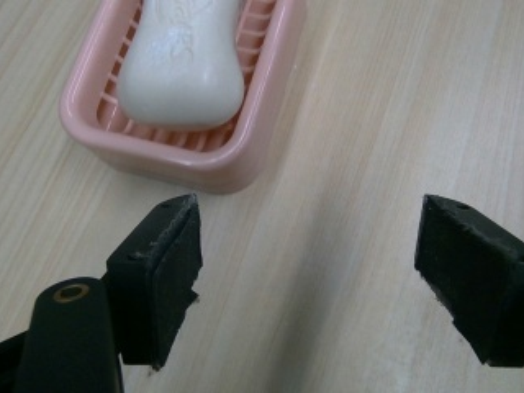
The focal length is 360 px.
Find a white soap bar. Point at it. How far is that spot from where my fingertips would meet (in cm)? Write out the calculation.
Where the fingertips would meet: pixel (308, 220), depth ≈ 11.4 cm
White soap bar: pixel (180, 63), depth ≈ 13.1 cm
Forward = object depth − fingertip depth = 13.1 − 11.4 = 1.7 cm
Right of the fingertips ≈ -4.6 cm
Down from the fingertips ≈ -5.7 cm
Straight-line distance = √(forward² + right² + down²) = √(1.7² + (-4.6)² + (-5.7)²) = 7.5 cm
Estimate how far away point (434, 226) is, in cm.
9.4
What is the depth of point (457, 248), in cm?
8.4
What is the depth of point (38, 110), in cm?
18.3
